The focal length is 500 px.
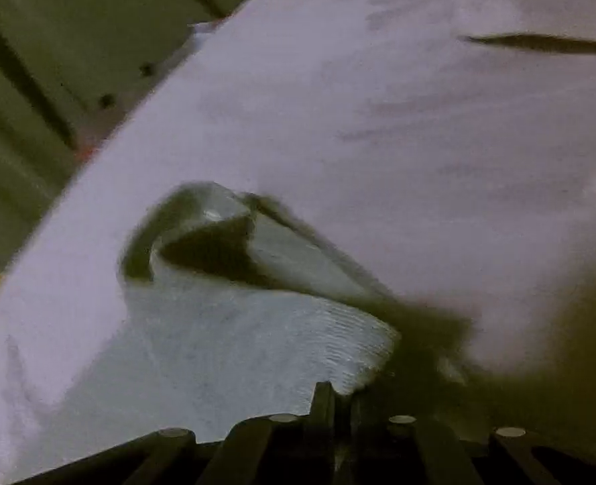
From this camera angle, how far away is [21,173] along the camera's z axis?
1.076 m

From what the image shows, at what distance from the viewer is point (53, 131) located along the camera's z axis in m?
1.103

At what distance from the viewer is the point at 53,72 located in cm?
105.8

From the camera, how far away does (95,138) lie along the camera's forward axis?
861 mm

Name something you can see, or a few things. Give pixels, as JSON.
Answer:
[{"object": "pants", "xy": [252, 335]}]

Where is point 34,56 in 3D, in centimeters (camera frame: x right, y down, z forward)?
(-63.8, -45.2, 101.5)

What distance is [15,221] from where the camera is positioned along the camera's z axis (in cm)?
110.4

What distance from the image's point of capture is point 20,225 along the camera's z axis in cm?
111.5

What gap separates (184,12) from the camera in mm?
1164

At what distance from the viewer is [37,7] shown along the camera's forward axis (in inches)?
38.16

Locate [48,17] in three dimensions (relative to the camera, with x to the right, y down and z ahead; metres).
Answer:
(-0.603, -0.544, 0.995)
